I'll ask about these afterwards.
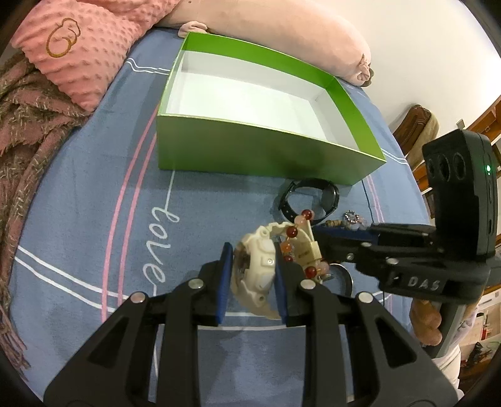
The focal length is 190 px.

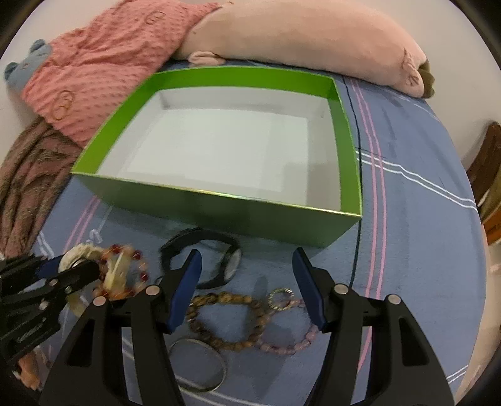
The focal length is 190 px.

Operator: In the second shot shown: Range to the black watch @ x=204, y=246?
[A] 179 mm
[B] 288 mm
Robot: A
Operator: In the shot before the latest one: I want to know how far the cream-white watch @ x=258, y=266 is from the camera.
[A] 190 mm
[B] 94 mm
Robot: B
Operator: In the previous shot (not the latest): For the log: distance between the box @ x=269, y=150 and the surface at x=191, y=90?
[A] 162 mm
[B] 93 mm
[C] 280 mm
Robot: A
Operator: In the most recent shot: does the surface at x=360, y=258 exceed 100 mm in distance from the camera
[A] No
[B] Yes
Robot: B
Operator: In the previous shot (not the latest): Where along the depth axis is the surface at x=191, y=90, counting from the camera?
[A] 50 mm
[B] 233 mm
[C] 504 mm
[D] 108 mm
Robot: B
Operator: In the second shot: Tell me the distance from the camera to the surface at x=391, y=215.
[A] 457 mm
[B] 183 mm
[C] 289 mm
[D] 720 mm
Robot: B
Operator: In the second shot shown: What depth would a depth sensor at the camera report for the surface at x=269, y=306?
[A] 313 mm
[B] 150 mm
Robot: B
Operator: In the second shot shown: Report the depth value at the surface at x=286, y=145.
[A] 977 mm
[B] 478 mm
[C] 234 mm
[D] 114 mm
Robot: C
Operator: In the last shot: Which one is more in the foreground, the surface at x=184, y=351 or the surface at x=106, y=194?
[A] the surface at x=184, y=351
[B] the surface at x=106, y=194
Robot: A
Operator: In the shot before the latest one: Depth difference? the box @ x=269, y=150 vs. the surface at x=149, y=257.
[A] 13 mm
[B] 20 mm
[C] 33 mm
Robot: C
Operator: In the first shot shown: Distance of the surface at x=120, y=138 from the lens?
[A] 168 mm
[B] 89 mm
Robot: A
